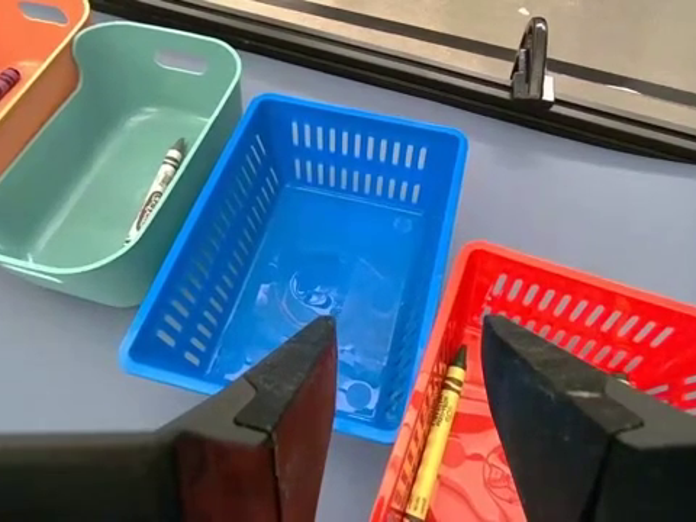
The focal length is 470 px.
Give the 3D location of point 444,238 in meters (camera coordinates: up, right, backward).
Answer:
(0.010, 0.042, -0.201)

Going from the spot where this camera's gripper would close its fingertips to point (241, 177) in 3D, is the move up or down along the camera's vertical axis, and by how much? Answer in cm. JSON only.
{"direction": "up", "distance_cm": 6.0}

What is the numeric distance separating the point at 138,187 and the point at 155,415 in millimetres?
137

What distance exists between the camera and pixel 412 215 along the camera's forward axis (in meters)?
0.272

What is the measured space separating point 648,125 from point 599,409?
298 millimetres

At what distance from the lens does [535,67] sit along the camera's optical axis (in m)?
0.292

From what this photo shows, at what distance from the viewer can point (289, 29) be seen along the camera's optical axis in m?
0.346

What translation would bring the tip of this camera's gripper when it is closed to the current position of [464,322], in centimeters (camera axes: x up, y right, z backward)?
(-1.2, 4.1, -11.7)

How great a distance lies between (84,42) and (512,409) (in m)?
0.299

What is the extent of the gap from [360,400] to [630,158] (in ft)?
0.751

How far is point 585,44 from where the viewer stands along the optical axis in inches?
65.91

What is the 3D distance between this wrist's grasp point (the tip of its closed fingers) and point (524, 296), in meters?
0.113

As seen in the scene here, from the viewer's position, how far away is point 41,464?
0.118 feet

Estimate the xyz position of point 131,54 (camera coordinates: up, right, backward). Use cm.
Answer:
(12.1, -12.7, -28.1)

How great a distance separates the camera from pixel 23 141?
24.5 cm

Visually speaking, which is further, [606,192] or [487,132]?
[487,132]

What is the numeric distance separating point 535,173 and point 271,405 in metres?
0.268

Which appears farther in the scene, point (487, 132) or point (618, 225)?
point (487, 132)

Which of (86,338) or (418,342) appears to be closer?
(418,342)

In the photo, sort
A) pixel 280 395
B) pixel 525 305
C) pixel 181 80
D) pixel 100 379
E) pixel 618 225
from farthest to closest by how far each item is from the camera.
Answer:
pixel 181 80 > pixel 618 225 > pixel 100 379 > pixel 525 305 > pixel 280 395

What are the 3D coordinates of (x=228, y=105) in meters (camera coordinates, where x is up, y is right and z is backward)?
(0.080, -0.061, -0.245)

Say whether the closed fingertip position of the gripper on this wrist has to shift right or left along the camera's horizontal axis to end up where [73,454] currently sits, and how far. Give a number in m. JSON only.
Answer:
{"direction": "left", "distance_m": 0.036}

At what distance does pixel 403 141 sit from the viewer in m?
0.241

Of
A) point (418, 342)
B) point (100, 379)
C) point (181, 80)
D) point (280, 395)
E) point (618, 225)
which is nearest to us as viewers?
point (280, 395)

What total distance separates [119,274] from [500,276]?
165 mm

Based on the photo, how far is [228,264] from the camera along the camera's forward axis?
0.238 metres

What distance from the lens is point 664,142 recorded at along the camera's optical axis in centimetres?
28.4
